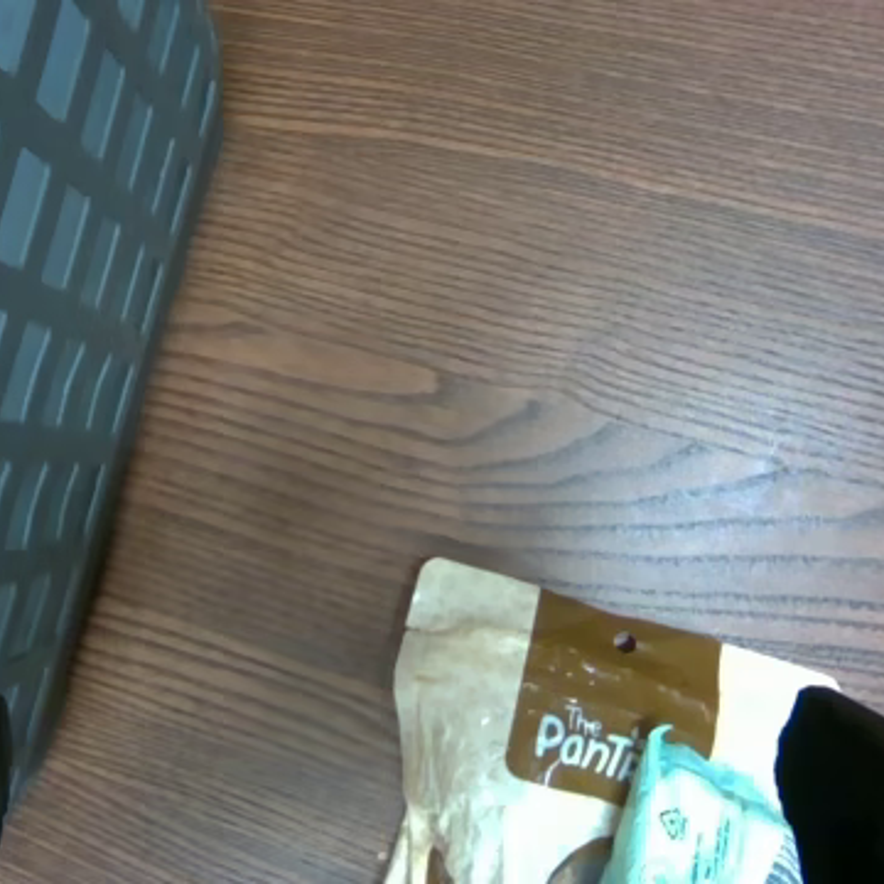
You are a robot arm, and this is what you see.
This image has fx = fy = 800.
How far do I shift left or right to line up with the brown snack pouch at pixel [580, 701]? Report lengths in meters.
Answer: right 0.069 m
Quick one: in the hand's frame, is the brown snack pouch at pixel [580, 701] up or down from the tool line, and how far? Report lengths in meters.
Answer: down 0.127 m
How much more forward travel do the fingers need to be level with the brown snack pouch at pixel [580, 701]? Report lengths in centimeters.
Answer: around 13.6 cm
